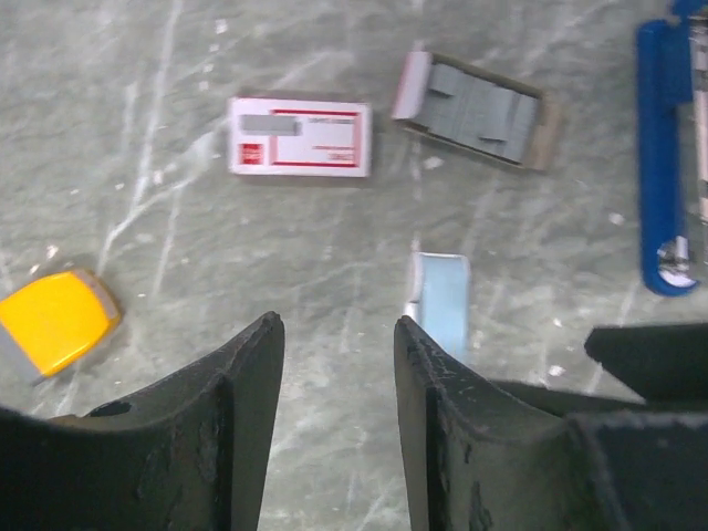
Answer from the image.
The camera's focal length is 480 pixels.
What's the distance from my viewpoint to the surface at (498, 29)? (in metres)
0.254 metres
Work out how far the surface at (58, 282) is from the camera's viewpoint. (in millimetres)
231 millimetres
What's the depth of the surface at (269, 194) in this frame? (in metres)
0.254 metres
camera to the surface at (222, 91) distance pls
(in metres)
0.245 metres
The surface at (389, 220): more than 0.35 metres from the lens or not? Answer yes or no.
no
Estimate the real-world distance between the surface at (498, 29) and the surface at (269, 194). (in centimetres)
15.1 centimetres
